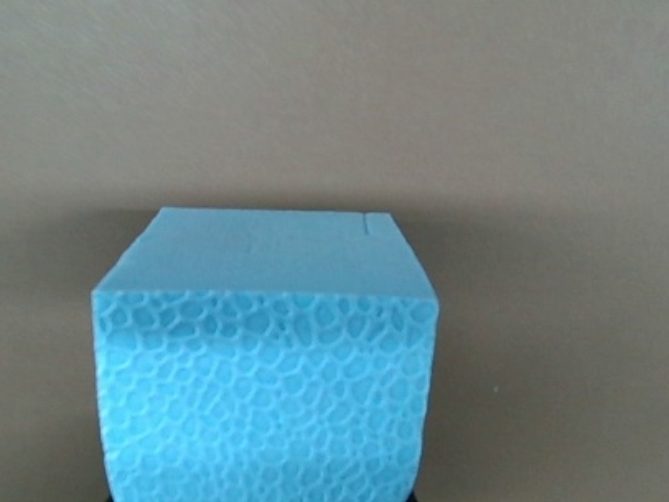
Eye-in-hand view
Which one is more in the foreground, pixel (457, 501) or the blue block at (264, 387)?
the blue block at (264, 387)
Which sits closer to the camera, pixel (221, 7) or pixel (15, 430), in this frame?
pixel (221, 7)
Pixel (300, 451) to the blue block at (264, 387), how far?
1.6 centimetres
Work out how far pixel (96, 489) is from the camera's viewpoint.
20.1 centimetres
